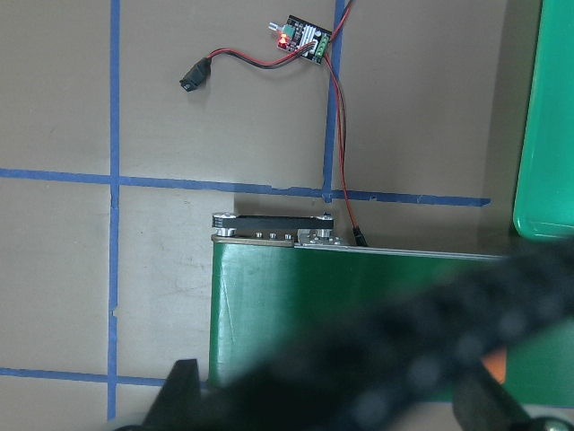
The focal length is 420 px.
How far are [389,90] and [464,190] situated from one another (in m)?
0.140

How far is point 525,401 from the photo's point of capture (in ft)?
1.397

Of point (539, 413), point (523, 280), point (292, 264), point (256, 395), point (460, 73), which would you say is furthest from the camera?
point (539, 413)

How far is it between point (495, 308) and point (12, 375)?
576 millimetres

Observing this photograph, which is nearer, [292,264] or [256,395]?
[256,395]

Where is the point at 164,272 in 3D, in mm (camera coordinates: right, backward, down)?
(-145, -482, 64)

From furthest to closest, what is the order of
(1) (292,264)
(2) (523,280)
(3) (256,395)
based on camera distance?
(1) (292,264) > (2) (523,280) > (3) (256,395)

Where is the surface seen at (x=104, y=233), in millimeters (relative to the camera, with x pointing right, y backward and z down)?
(-212, -477, 18)

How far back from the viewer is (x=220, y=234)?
0.408m

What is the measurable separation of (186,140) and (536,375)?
0.445 meters

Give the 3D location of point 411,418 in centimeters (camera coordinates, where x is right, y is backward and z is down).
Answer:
(14.7, -50.3, 24.4)

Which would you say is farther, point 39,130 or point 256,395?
point 39,130

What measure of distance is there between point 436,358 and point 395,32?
0.420m

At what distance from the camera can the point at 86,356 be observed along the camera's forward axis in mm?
496

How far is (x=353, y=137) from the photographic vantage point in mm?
462

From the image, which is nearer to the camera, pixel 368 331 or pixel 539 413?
pixel 368 331

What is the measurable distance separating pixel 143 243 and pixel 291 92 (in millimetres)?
240

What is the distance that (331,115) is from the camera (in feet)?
1.505

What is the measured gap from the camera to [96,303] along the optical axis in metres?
0.488

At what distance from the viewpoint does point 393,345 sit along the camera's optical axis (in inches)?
4.20

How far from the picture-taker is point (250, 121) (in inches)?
18.12

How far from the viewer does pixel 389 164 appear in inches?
18.32

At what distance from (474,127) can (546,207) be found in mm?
123
